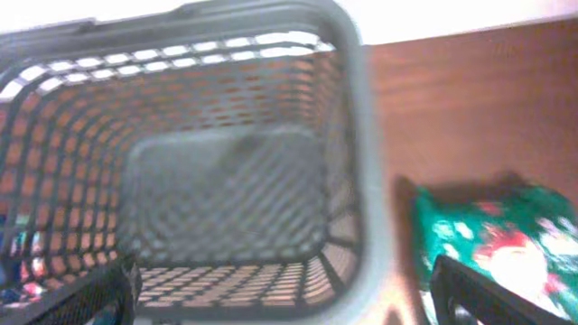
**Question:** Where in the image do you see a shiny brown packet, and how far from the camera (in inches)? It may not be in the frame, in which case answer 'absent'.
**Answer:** absent

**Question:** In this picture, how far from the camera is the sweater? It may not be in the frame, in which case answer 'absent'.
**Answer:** absent

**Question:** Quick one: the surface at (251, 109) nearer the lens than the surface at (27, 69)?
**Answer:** no

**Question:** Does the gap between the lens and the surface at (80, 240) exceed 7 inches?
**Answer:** yes

